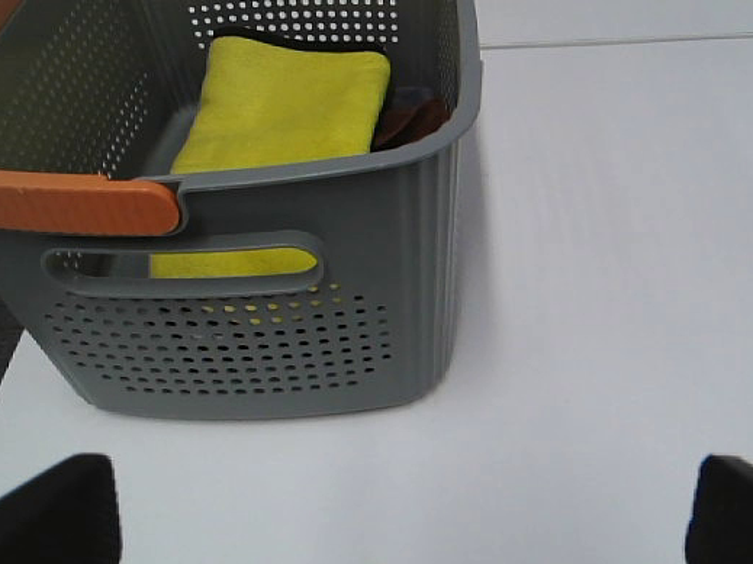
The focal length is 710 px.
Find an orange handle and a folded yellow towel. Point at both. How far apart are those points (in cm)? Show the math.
Orange handle: at (61, 200), depth ≈ 25.6 cm
Folded yellow towel: at (287, 97), depth ≈ 52.3 cm
Gap across the image ≈ 12.3 cm
Depth gap = 52.3 - 25.6 = 26.7 cm
Distance = sqrt(gap across the image^2 + depth gap^2) = sqrt(12.3^2 + 26.7^2) = 29.4 cm
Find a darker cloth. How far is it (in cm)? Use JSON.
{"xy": [414, 115], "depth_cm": 52.3}
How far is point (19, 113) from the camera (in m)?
0.379
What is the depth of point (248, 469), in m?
0.388
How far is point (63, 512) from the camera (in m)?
0.101
